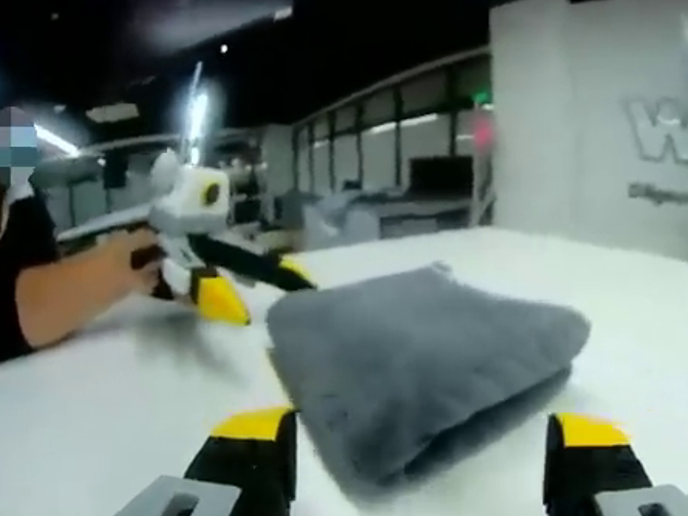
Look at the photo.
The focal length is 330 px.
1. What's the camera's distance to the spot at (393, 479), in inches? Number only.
5
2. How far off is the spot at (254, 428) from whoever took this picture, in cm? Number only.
9
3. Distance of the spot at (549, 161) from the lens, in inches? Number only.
81
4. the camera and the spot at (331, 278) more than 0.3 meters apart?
yes
